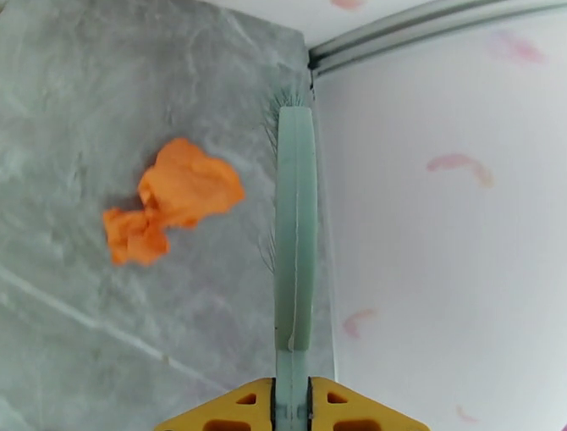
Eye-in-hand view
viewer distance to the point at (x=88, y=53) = 8.6 in
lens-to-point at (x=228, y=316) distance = 11.8 in
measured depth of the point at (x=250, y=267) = 12.5 in
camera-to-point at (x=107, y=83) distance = 9.1 in
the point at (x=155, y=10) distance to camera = 10.1 in
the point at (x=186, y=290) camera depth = 10.7 in
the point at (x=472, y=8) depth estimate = 10.9 in
